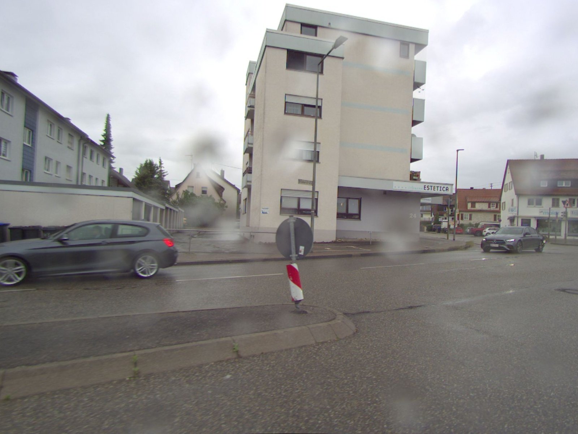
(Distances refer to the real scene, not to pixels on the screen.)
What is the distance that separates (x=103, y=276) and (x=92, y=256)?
0.56 metres

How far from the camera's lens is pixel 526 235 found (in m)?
19.2

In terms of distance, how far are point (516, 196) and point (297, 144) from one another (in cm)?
4938

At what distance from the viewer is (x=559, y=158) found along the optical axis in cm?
5877

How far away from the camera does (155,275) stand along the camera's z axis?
8.98 m

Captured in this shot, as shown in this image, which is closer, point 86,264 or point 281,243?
point 281,243

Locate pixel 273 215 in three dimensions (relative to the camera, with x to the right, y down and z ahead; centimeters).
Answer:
(-96, -13, 2216)

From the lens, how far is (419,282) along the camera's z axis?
8602mm

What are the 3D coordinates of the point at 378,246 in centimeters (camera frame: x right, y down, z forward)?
(468, 146, 1854)

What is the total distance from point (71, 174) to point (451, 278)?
1296 inches

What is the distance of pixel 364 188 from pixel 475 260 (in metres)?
12.7

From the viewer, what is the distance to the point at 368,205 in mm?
25448

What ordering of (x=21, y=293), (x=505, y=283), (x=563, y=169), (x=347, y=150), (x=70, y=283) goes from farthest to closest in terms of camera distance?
(x=563, y=169) > (x=347, y=150) > (x=21, y=293) > (x=505, y=283) > (x=70, y=283)

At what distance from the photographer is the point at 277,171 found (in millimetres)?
22257

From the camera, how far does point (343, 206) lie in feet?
82.5

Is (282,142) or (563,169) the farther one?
(563,169)

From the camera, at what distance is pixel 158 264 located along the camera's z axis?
29.5ft

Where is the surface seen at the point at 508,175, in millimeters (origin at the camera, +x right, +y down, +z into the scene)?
(37273, -6753, 60302)

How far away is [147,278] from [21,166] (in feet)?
71.1

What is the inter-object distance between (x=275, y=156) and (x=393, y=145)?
9.37 meters

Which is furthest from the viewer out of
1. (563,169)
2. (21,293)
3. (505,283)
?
(563,169)

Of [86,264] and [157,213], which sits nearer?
[86,264]

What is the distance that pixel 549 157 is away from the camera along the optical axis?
5951cm
